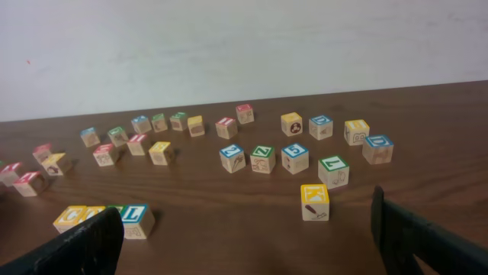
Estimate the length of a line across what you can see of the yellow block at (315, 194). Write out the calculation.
Physical span ≈ 2.9 cm
Edges: (301, 194), (327, 194)
Apparent span = 327 - 301 = 26 px
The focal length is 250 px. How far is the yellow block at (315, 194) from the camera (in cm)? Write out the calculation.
Distance from the camera = focal length * physical span / apparent span = 250 * 2.9 / 26 = 27.9 cm
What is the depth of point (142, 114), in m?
0.66
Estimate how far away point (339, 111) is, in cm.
51.0
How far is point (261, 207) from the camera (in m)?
0.32
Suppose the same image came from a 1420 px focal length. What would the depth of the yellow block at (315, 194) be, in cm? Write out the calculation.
Distance from the camera = focal length * physical span / apparent span = 1420 * 2.9 / 26 = 158.4 cm
